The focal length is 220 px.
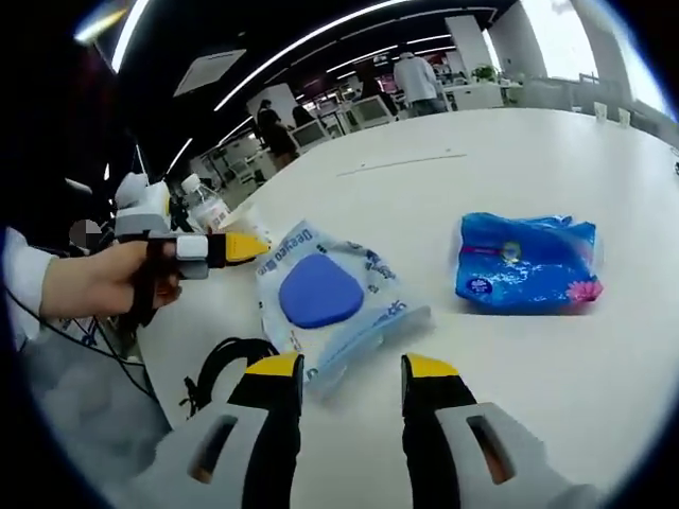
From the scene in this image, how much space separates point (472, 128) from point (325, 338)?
0.622 metres

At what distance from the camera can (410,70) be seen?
1.801m

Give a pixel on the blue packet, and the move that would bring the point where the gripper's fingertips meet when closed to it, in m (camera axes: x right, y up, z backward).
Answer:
(527, 264), offset (0.134, 0.050, -0.012)

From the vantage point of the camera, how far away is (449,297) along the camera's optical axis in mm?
165

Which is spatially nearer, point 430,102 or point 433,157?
point 433,157

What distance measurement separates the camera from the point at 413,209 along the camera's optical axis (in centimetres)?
27.7

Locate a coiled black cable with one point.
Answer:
(216, 372)

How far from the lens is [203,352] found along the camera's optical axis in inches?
8.76

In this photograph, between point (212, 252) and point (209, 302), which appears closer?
point (212, 252)

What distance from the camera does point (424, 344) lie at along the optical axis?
144 millimetres

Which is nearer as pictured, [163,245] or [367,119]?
[163,245]

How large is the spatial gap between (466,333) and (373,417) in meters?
0.085

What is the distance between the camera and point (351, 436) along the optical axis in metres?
0.111

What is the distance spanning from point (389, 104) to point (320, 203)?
251.7 centimetres

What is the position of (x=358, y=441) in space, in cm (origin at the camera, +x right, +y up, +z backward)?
(0.5, -11.8, -10.7)

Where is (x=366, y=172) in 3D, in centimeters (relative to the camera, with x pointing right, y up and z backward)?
(3.6, 18.1, -45.0)

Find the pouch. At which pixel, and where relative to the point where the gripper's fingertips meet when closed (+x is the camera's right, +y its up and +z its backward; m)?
[324,298], offset (-0.035, 0.017, -0.076)

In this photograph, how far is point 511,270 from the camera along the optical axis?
0.471ft

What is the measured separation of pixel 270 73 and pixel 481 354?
20.594 feet

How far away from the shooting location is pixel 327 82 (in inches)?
104.97
